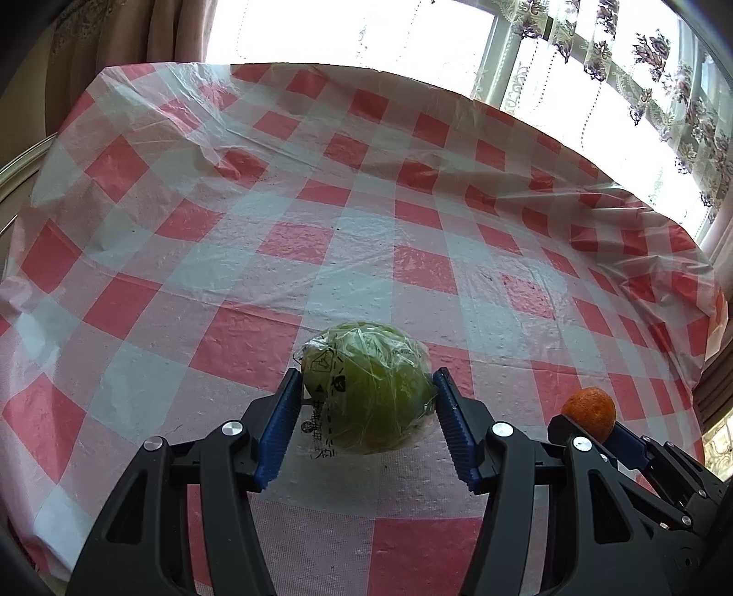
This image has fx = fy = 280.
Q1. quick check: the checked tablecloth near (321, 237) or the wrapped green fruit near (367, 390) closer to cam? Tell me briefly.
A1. Going with the wrapped green fruit.

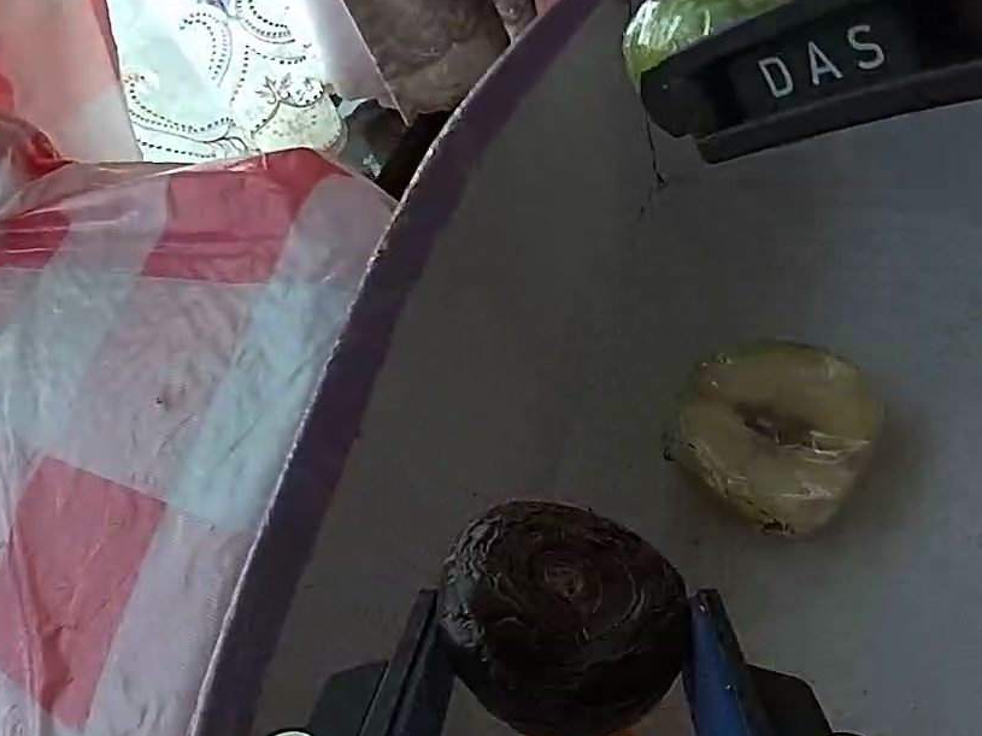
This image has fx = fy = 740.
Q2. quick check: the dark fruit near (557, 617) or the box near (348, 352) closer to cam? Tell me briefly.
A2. Going with the dark fruit.

